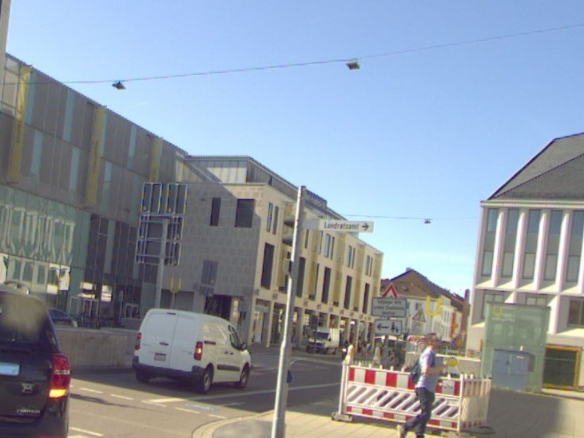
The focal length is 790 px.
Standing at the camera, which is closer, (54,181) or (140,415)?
(140,415)

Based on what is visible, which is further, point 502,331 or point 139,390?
point 502,331

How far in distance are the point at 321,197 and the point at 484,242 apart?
2200 inches

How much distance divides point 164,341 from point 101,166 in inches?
1918

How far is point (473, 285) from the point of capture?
65.8 meters

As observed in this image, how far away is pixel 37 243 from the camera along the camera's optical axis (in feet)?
183

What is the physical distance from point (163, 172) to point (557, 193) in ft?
107

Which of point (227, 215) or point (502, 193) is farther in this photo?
point (227, 215)

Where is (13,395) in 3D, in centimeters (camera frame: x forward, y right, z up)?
(530, -197, -120)

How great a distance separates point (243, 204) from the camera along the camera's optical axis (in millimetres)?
72742

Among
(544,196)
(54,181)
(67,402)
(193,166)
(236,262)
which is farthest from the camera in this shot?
(193,166)

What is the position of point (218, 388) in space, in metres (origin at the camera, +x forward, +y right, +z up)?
(20.14, -1.87, -4.17)

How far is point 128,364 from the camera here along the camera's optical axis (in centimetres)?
2201

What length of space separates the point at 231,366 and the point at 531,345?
26169 millimetres

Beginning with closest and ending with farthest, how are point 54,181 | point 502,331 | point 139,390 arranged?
point 139,390 < point 502,331 < point 54,181

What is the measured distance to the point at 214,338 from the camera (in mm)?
18404

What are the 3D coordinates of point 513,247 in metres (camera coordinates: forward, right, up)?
(65.79, 16.35, -2.35)

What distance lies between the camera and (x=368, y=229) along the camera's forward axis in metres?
11.7

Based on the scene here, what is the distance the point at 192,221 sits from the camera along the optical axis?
73858 millimetres

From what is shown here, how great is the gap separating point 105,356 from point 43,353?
573 inches

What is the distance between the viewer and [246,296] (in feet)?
233

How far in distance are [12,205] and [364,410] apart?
142 feet

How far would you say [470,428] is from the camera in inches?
605
